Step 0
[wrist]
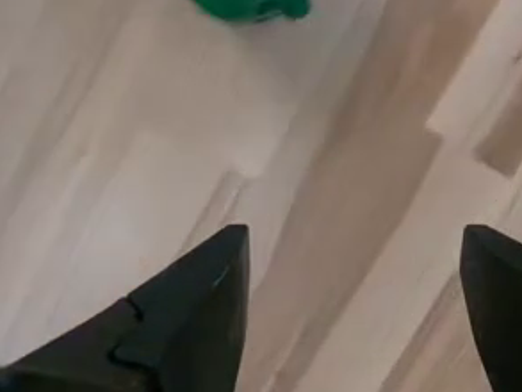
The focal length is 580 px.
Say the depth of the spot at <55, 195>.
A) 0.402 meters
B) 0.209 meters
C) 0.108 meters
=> B)
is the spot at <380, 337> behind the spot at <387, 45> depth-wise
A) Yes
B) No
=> A)
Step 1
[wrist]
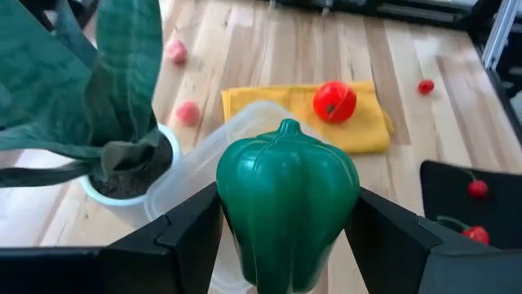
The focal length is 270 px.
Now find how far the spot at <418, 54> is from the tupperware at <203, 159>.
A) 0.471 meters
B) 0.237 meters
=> A)
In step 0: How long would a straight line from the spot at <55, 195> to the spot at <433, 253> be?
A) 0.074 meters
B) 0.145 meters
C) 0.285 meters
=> B)
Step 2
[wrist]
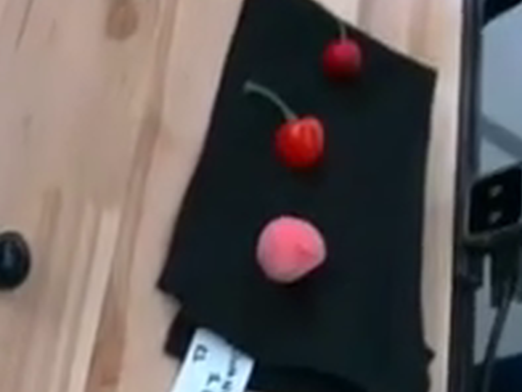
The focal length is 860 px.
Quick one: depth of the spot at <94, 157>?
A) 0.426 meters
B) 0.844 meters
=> A)
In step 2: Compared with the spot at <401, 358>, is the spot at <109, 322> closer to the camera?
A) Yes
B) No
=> A)
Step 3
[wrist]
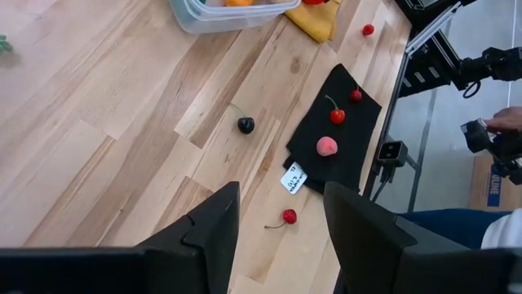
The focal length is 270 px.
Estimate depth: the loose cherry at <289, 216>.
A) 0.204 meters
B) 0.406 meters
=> B)
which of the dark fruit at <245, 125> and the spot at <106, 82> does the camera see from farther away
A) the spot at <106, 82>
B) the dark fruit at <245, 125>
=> B)
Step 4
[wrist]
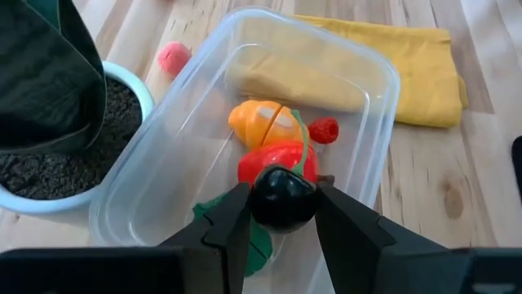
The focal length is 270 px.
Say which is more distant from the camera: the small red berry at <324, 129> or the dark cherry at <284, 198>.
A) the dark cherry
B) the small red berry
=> B)
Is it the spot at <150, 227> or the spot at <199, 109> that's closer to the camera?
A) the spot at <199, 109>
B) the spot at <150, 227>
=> B)
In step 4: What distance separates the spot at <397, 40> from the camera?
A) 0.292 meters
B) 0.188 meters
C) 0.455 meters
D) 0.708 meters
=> A)
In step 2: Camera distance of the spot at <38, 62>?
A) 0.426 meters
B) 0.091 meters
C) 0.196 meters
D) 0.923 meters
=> A)
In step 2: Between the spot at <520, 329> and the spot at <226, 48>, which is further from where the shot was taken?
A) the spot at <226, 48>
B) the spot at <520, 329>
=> B)
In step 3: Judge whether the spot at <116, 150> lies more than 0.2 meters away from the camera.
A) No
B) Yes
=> B)
